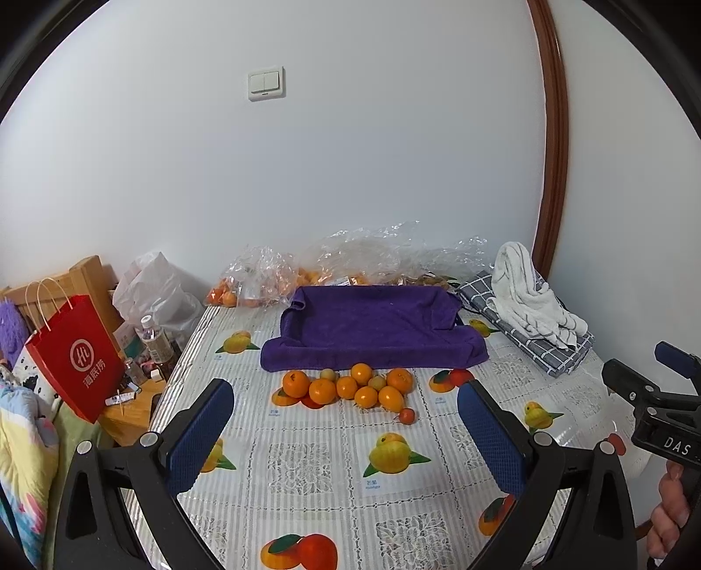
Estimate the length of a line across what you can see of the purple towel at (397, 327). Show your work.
Physical size ≈ 34.3 cm
Edges: (280, 329), (468, 326)
Size in pixels = √((468 - 280)² + (329 - 326)²) = 188 px
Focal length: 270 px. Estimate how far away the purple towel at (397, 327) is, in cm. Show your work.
Distance from the camera = focal length · physical size / size in pixels = 270 · 34.3 / 188 = 49.3 cm
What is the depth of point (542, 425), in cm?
29.8
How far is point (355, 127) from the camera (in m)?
0.526
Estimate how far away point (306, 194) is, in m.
0.605
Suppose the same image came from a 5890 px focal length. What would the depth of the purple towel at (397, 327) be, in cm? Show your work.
Distance from the camera = focal length · physical size / size in pixels = 5890 · 34.3 / 188 = 1074.6 cm
